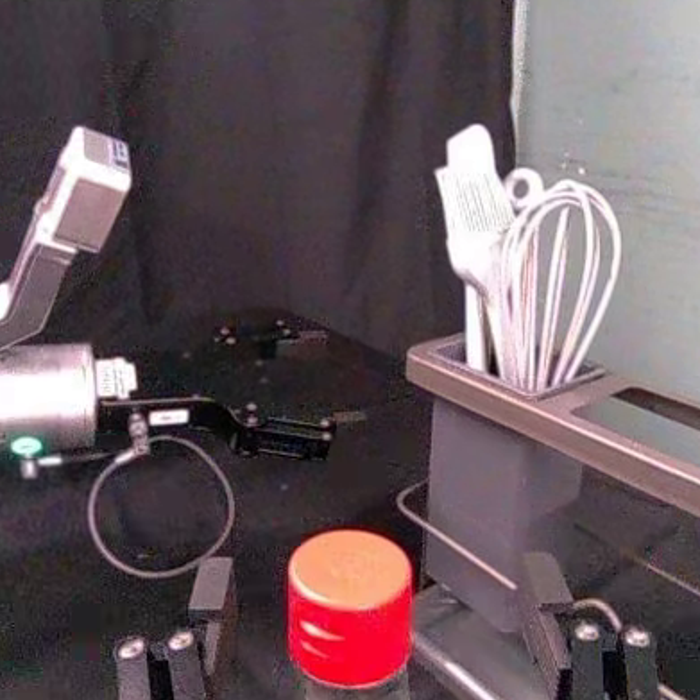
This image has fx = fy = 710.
(1) How wide must the gripper open to fit around the red cap at 348,606? Measure in cm. Number only.
Solution: 2.9
(2) From the camera, how far is the red cap at 348,606? Measure in cm. Number only.
Solution: 15.1
